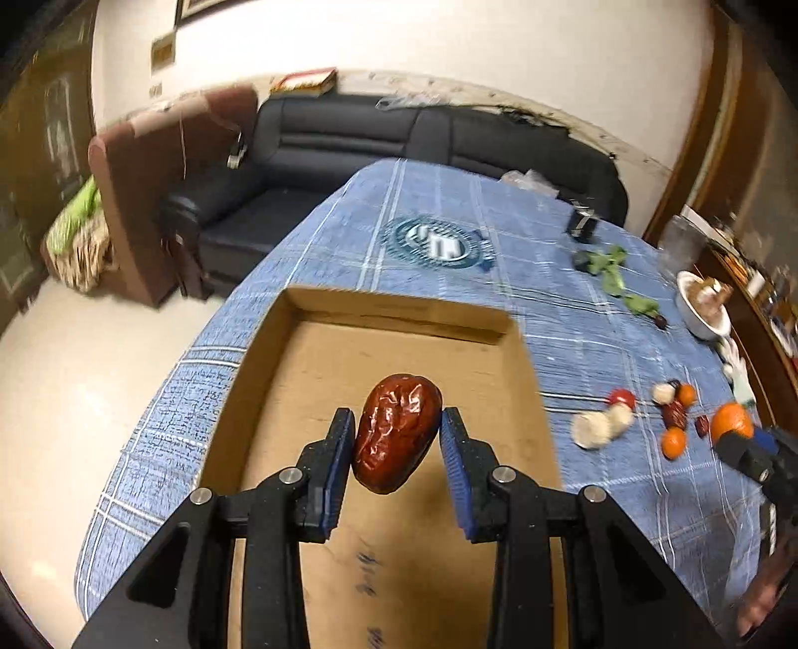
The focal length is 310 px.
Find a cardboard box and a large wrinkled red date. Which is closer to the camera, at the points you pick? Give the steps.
Cardboard box: pixel (397, 577), depth ≈ 14.3 cm
Large wrinkled red date: pixel (400, 420), depth ≈ 10.6 cm
Compare the depths: 10.6 < 14.3
Closer to the camera: large wrinkled red date
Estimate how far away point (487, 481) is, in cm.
7.5
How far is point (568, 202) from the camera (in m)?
1.11
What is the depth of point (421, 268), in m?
0.35
